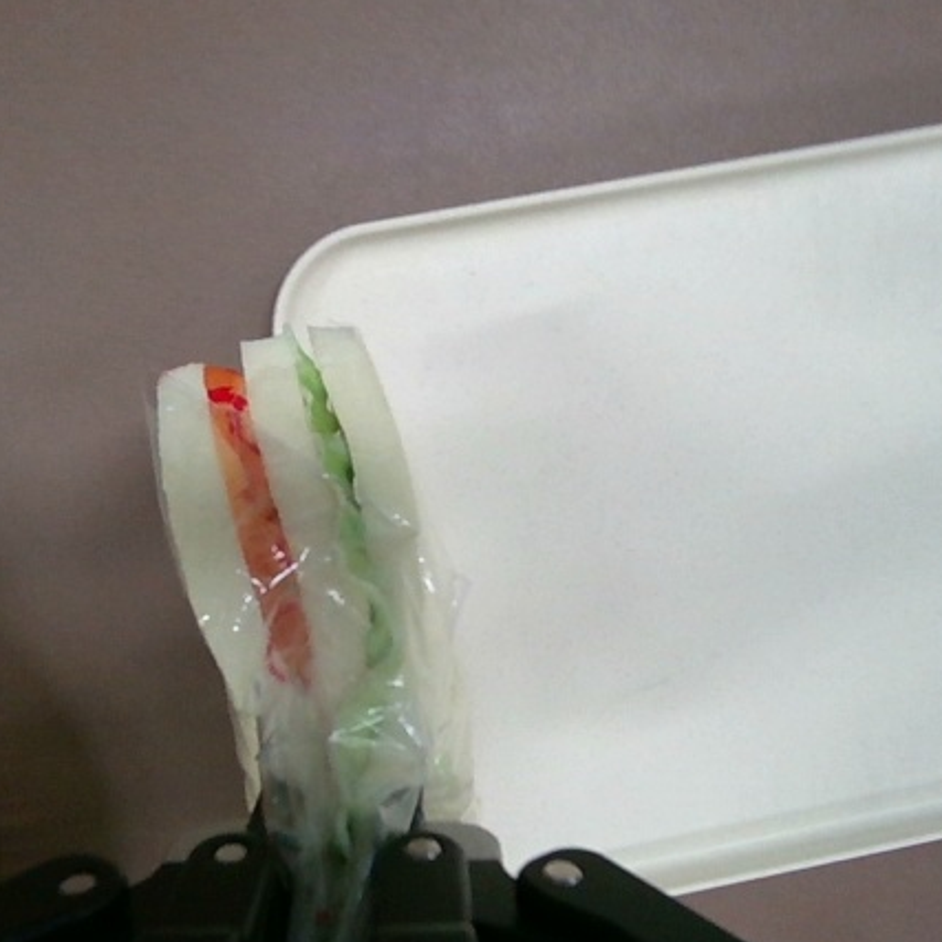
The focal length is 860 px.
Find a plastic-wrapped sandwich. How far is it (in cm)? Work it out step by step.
Pixel: (316, 587)
Edges: (229, 695), (448, 641)
Span in pixels = sqrt((448 - 229)^2 + (695 - 641)^2) = 226 px
True span: about 3.6 cm
Distance = focal length * true span / span in pixels = 860 * 3.6 / 226 = 13.7 cm
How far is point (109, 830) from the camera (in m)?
0.32
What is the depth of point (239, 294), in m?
0.28
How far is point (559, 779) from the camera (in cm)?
32.9
